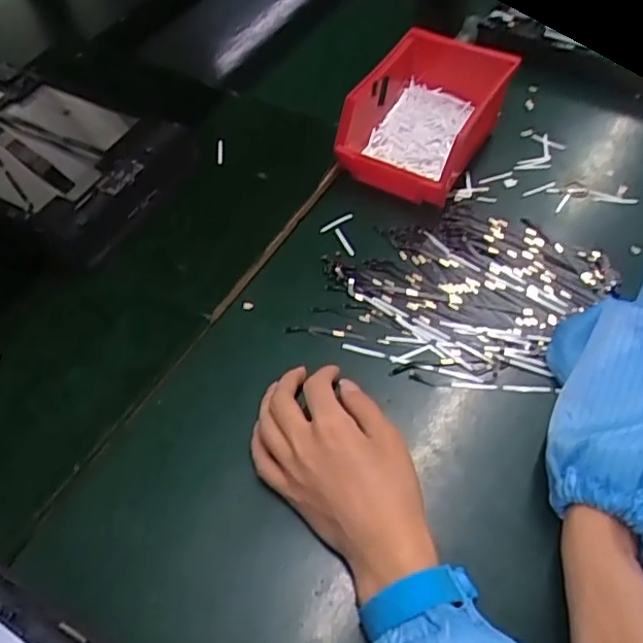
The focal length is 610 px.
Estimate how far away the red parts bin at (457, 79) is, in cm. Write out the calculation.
Edges: (453, 38), (388, 193)
Actual size ≈ 14.3 cm
Size in the image = √((453 - 388)² + (193 - 38)²) = 168 px
Depth = focal length × actual size / size in the image = 610 × 14.3 / 168 = 51.9 cm
